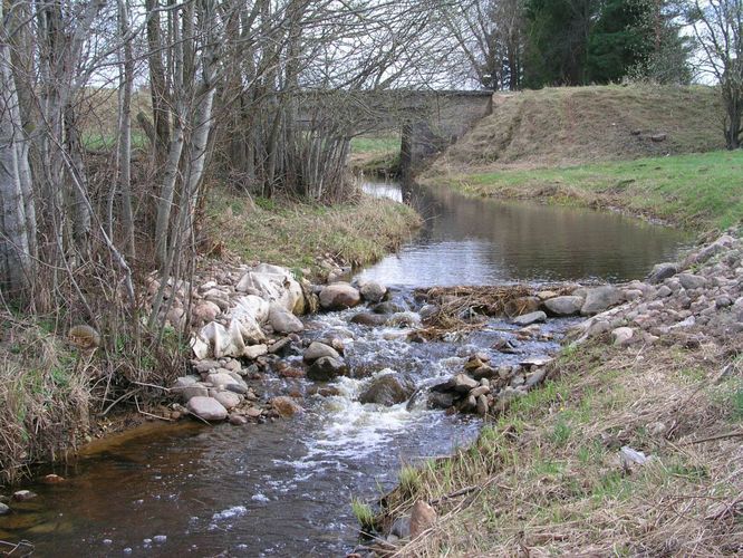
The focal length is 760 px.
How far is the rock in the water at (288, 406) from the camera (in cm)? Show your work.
Endpoints: (271, 407), (301, 407)
Physical span ≈ 28.5 cm
Span in pixels = 301 - 271 = 30 px
Depth = focal length × physical span / span in pixels = 760 × 28.5 / 30 = 722.0 cm
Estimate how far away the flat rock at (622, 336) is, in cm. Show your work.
Endpoints: (611, 334), (633, 334)
Physical span ≈ 21.3 cm
Span in pixels = 633 - 611 = 22 px
Depth = focal length × physical span / span in pixels = 760 × 21.3 / 22 = 735.8 cm
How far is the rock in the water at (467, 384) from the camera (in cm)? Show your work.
Endpoints: (453, 382), (479, 382)
Physical span ≈ 24.7 cm
Span in pixels = 479 - 453 = 26 px
Depth = focal length × physical span / span in pixels = 760 × 24.7 / 26 = 722.0 cm
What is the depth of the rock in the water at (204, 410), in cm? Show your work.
Endpoints: (190, 398), (225, 419)
Physical span ≈ 36.1 cm
Span in pixels = √((225 - 190)² + (419 - 398)²) = 41 px
Depth = focal length × physical span / span in pixels = 760 × 36.1 / 41 = 669.2 cm
